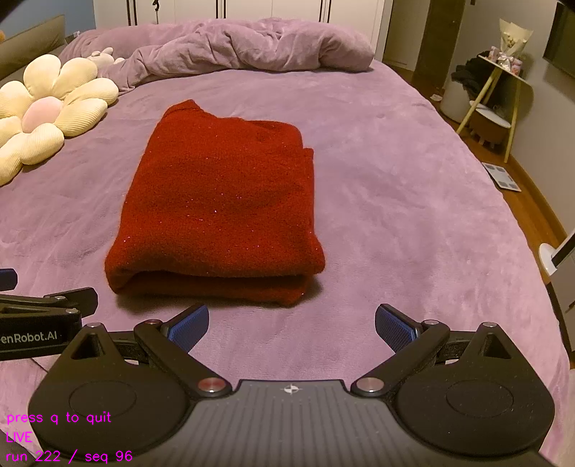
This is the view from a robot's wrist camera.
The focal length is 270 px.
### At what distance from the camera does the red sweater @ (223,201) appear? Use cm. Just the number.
25.1

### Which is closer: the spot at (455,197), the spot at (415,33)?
spot at (455,197)

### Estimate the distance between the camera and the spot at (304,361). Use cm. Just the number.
22.6

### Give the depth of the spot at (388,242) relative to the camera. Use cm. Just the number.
31.7

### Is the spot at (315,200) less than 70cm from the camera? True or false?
True

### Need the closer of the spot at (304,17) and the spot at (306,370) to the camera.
spot at (306,370)

